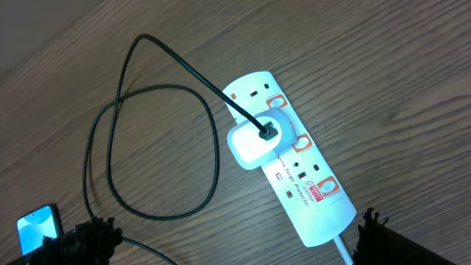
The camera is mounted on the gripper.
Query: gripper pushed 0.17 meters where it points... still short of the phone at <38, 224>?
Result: Yep
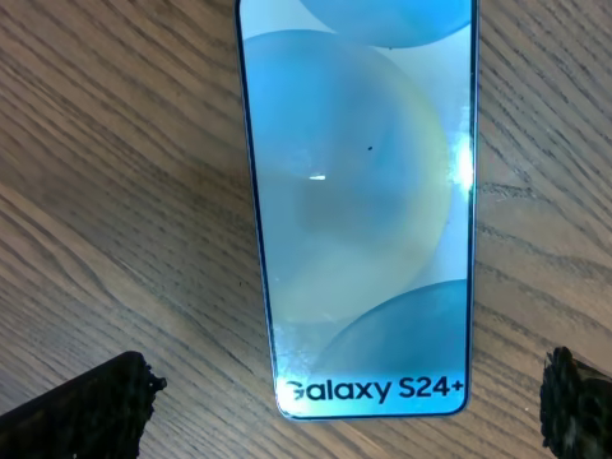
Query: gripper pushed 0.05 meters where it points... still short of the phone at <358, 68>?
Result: Yep
